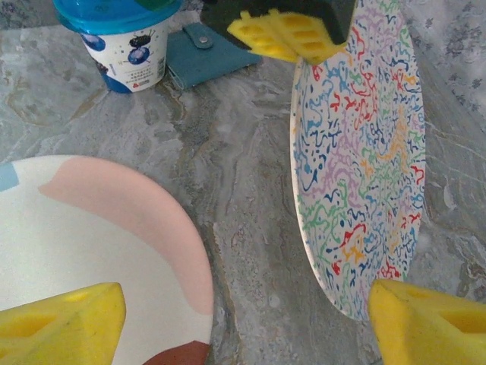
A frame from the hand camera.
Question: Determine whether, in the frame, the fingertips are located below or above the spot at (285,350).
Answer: Above.

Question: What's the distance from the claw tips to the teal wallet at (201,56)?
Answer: 30.1cm.

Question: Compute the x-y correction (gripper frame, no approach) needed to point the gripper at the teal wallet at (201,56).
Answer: Left 4.8cm, up 5.9cm.

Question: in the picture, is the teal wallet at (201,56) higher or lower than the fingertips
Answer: Higher.

